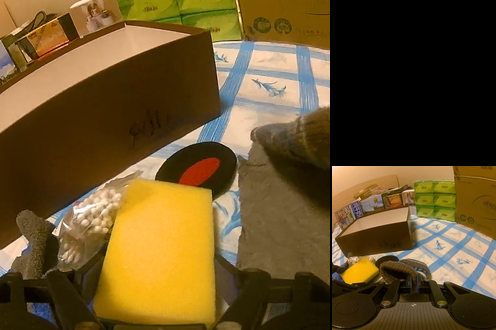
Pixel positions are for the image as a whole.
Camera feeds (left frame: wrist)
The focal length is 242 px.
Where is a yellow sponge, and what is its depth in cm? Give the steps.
Pixel: (162, 253)
Opposite edges: (107, 248), (214, 257)
Size in the image = √((214 - 107)² + (257 - 248)²) = 107 px
Actual size ≈ 6.5 cm
Depth = focal length × actual size / size in the image = 242 × 6.5 / 107 = 14.7 cm
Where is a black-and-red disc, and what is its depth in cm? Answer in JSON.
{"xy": [198, 169], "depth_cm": 24.0}
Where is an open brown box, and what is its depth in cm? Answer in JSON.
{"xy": [88, 136], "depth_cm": 22.7}
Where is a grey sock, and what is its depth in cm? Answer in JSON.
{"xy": [34, 239], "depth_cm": 20.2}
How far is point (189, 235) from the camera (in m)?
0.153
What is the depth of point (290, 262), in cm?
15.5
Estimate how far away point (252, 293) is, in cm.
7.8
